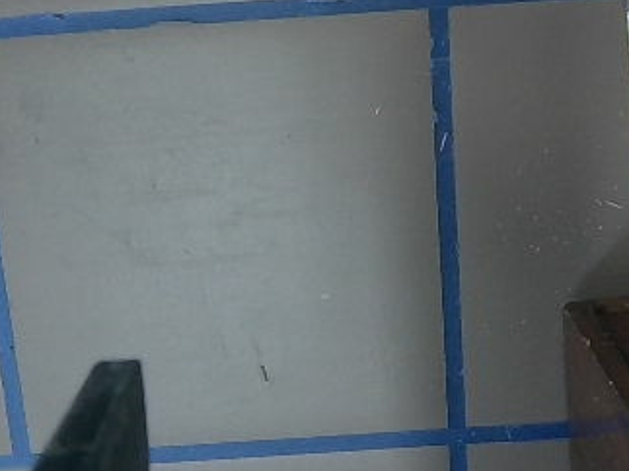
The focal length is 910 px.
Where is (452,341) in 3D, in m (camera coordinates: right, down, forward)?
(0.074, 0.056, 0.490)

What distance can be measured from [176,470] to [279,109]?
0.209 m

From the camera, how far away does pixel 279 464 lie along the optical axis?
51.4 centimetres

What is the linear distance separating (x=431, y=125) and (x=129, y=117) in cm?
15.3

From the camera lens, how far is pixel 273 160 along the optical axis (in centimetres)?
46.6

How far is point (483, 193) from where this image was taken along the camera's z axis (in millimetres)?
466

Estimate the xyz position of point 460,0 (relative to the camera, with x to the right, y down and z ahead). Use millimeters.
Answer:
(72, -116, 439)

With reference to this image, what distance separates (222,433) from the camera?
51.0 cm

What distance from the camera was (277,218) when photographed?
1.557 ft

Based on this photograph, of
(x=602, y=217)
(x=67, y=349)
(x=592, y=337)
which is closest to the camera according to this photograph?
(x=592, y=337)

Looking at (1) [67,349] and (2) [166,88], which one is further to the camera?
(1) [67,349]

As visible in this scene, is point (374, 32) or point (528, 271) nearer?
point (374, 32)

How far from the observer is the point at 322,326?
49.0 cm

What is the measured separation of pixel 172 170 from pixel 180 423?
0.141 m

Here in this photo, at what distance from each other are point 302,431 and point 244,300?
0.264 ft

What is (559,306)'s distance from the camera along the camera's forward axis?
1.579ft

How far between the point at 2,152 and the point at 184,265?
109 millimetres

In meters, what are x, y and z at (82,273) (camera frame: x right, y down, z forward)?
(-0.121, 0.019, 0.488)

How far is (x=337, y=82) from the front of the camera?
453mm

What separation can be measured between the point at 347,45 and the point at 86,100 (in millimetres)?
135

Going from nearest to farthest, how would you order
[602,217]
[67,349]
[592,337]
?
[592,337]
[602,217]
[67,349]

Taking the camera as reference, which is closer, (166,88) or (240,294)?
(166,88)

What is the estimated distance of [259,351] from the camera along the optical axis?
49.6 cm
